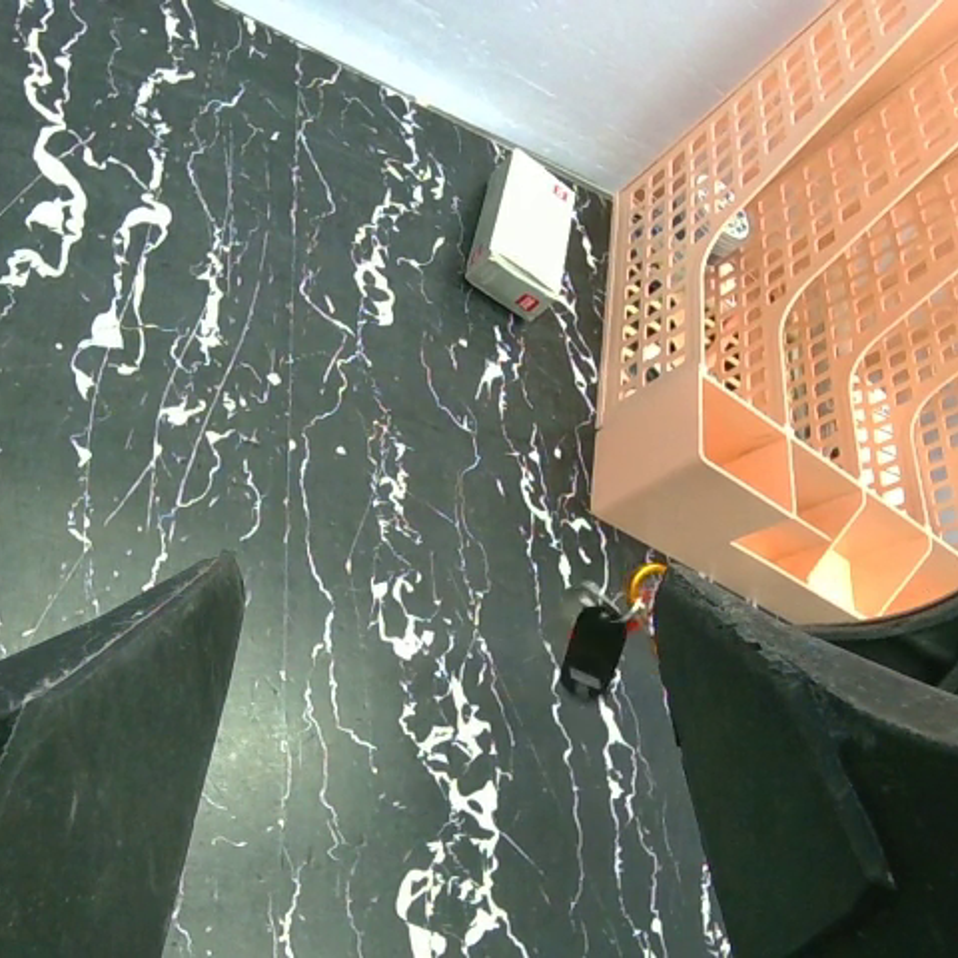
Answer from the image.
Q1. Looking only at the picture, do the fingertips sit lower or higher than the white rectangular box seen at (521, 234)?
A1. In the picture, the fingertips appear lower than the white rectangular box seen at (521, 234).

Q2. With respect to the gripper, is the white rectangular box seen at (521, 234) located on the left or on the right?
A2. Looks like right.

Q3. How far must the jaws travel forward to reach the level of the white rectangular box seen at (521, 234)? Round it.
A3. Approx. 0.36 m.

